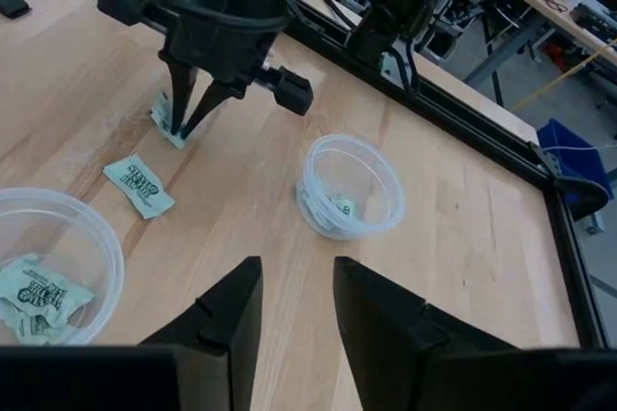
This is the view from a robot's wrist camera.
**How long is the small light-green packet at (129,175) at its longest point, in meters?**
around 0.060 m

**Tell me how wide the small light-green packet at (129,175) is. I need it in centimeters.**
around 2.8 cm

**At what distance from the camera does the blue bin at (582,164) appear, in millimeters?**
around 2355 mm

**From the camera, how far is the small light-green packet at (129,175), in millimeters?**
around 309 mm

